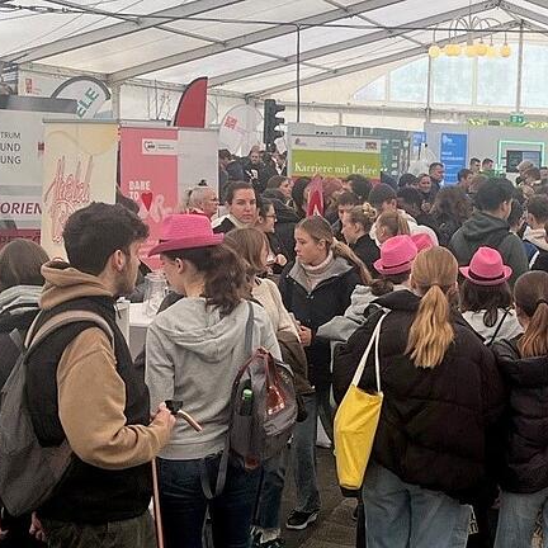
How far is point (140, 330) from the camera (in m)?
4.707
